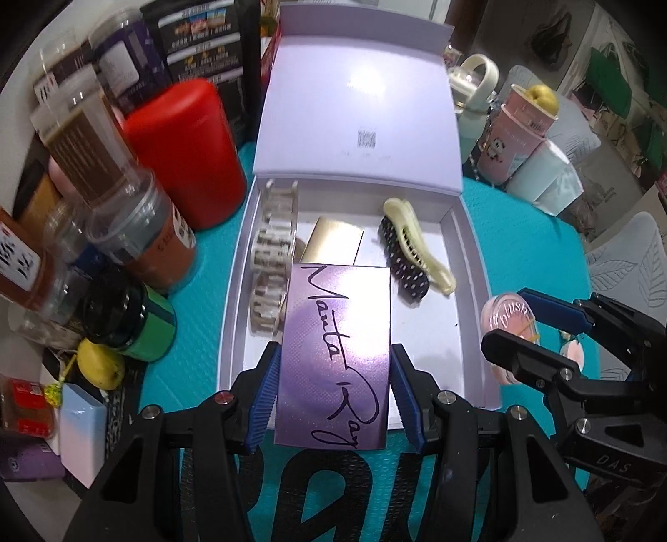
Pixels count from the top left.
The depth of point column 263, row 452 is 18.1 cm.
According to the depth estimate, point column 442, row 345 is 23.1 cm from the camera.
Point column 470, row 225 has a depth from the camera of 22.8 cm.
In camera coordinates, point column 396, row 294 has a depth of 24.8 cm.
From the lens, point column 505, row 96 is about 26.1 cm away.
